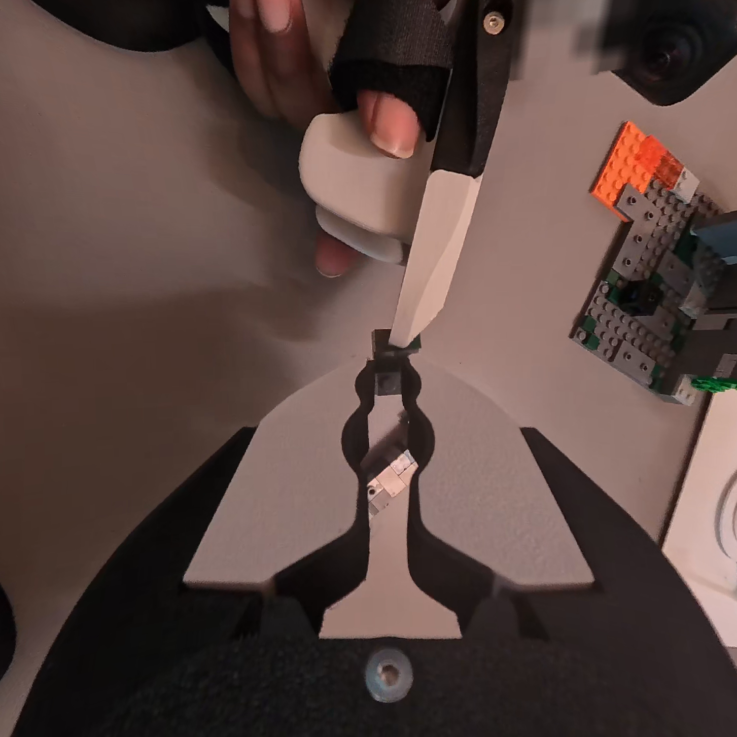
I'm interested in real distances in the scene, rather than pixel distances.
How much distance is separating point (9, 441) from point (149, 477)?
5.6cm

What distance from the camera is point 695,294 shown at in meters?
0.262

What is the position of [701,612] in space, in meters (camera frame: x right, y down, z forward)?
(0.049, 0.036, 0.055)

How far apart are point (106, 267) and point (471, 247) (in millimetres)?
177

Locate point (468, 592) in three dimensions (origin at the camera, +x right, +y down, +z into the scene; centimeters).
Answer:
(1.7, 3.8, 6.6)

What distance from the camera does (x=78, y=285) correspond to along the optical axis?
183 mm

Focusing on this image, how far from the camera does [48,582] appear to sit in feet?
0.617

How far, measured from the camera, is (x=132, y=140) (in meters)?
0.184

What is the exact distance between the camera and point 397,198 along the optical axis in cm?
13.1

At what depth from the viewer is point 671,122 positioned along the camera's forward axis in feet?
0.831

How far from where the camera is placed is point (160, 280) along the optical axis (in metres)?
0.191

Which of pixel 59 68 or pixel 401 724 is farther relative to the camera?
pixel 59 68

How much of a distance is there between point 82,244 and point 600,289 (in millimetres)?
270

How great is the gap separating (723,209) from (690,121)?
6.2cm

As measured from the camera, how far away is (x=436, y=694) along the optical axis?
4.5 cm

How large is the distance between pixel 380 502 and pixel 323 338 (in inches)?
3.54

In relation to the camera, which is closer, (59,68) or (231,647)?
(231,647)

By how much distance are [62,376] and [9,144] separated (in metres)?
0.093

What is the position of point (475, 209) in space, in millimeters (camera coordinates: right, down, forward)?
(60, -86, 226)

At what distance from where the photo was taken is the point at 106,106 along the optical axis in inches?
7.12
